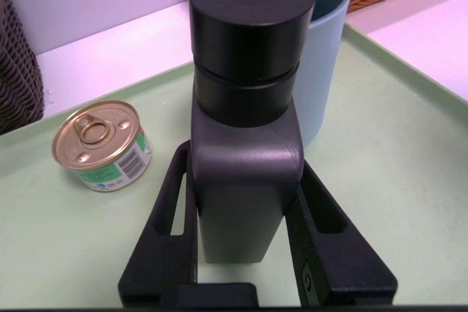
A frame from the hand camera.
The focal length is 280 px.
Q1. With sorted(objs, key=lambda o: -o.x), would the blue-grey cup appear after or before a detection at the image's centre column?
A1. before

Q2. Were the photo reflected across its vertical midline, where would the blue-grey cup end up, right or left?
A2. left

